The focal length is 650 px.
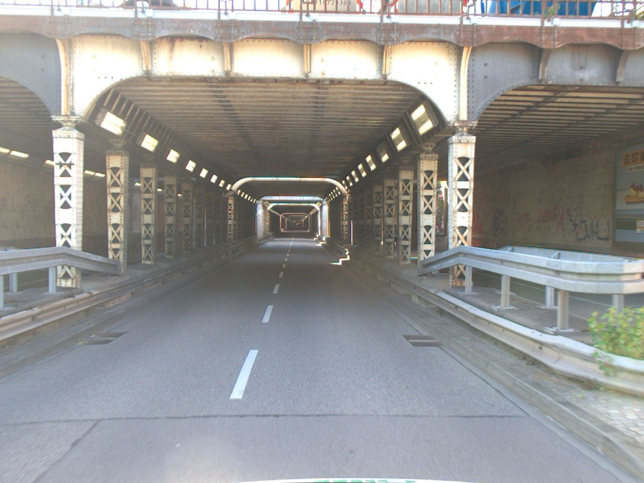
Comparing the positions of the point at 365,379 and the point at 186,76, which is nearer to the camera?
the point at 365,379

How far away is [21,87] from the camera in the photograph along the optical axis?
1386 centimetres

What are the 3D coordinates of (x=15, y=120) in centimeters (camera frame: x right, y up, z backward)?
(-835, 315, -1778)

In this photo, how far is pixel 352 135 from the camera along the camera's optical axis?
21.1 meters

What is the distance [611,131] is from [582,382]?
1447cm

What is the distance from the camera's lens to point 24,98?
14.9 m

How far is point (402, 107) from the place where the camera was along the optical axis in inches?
626

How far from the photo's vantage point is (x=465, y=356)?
29.6ft

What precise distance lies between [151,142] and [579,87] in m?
11.0

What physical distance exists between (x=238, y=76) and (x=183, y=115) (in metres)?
4.94

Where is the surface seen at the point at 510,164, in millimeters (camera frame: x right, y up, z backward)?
(8325, 3243, -28551)

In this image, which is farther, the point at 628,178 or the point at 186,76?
the point at 628,178

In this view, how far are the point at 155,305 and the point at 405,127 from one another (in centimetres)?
783

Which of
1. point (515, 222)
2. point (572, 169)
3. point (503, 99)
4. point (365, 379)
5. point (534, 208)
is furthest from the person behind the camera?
point (515, 222)

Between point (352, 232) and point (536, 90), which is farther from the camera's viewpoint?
point (352, 232)

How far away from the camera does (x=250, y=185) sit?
4889cm

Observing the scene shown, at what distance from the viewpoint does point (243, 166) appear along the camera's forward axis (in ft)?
106

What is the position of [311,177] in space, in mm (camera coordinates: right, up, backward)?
(-653, 3769, -40384)

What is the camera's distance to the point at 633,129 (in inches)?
716

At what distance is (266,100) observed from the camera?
50.5 ft

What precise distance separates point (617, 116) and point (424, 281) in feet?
22.9

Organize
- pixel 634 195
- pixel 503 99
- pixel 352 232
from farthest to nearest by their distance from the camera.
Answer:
pixel 352 232
pixel 634 195
pixel 503 99

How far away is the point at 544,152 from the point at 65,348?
1986 centimetres
